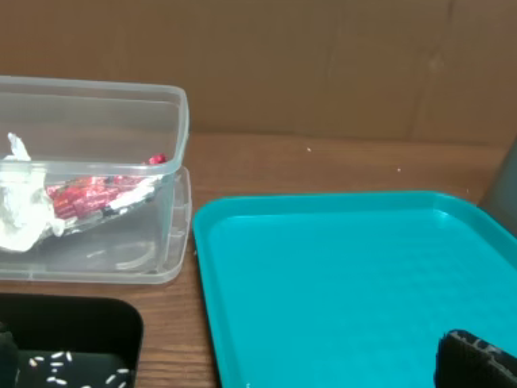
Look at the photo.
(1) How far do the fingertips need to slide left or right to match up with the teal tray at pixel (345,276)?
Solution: It comes to 0.10 meters right.
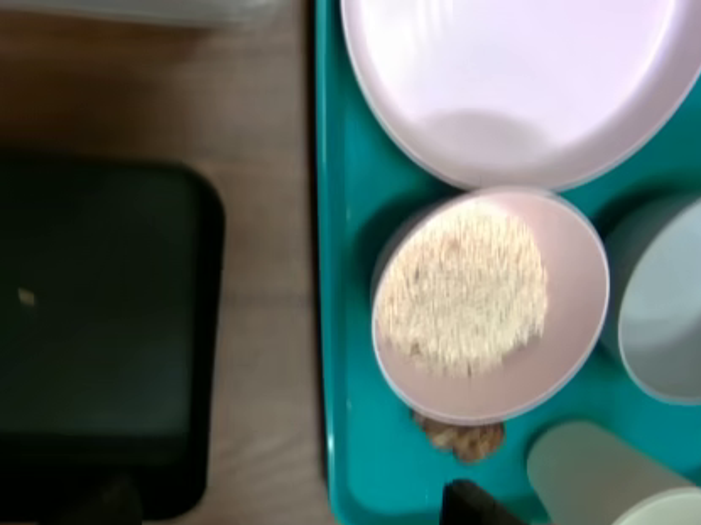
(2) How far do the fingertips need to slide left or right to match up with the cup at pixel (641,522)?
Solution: It comes to 0.18 meters right.
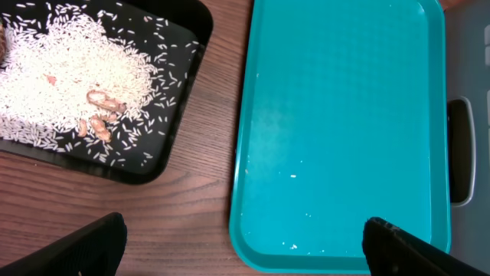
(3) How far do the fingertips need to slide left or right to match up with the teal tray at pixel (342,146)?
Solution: It comes to 0.12 meters right.
